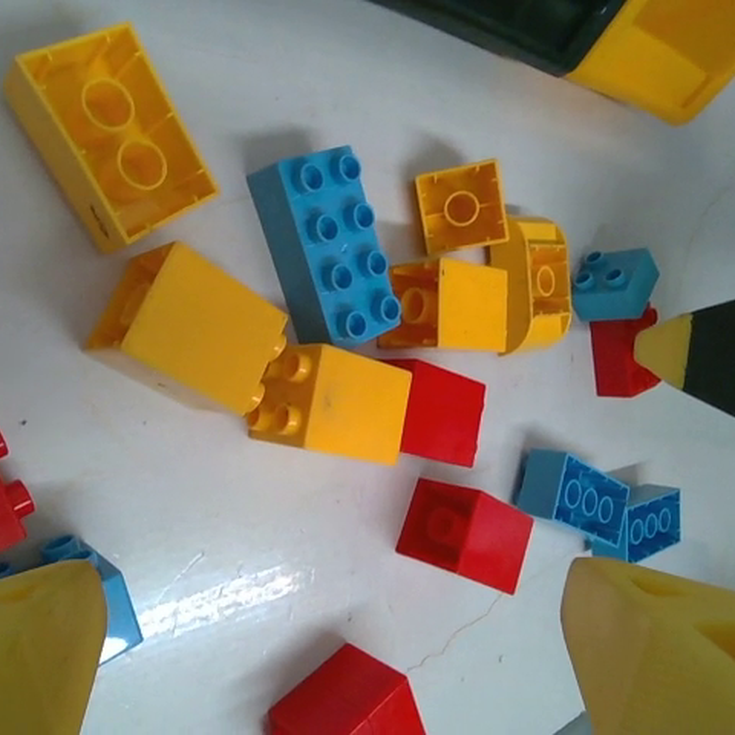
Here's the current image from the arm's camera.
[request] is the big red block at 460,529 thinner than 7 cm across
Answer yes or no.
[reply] yes
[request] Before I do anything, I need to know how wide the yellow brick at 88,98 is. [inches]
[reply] It's about 1.4 in across.
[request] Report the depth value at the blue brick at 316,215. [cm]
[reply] Somewhere near 18.9 cm.
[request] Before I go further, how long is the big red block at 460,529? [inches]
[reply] Around 1.9 in, longest side.
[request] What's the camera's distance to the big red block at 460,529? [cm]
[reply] Roughly 22.2 cm.
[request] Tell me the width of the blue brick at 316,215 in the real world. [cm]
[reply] Roughly 3.5 cm.
